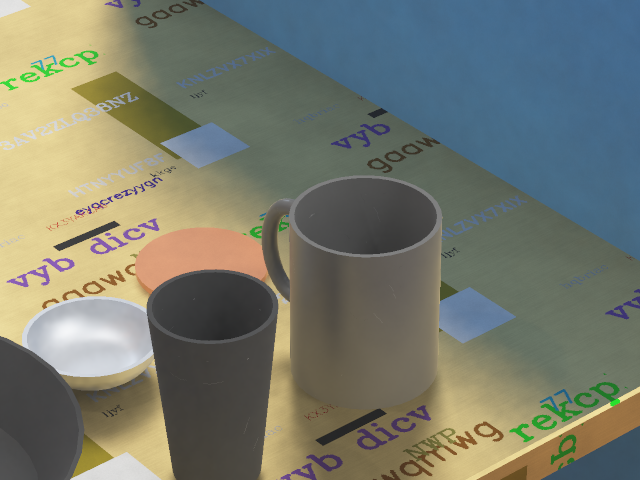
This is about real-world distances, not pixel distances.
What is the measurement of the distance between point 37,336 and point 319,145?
0.993 feet

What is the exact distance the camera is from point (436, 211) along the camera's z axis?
1.511m

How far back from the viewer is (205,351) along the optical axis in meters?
1.395

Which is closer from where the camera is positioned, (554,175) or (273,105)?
(554,175)

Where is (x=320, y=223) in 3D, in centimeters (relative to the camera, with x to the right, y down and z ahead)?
(0.0, -1.0, 154.9)

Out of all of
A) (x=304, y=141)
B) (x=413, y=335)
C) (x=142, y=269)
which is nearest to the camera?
(x=413, y=335)

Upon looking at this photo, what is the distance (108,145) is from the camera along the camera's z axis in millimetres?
1783

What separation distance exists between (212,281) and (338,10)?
42.2 centimetres

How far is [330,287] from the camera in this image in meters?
1.488

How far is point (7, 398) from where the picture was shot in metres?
1.505

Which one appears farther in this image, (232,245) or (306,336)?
(232,245)

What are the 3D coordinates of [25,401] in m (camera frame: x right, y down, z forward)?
(-0.169, 0.093, 1.496)

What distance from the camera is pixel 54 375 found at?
1.481 m

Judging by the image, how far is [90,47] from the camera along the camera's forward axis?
1.900 meters

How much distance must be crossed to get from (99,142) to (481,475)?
440 mm

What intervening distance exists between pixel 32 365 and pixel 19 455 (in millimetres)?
52

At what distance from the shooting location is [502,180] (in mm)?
1744
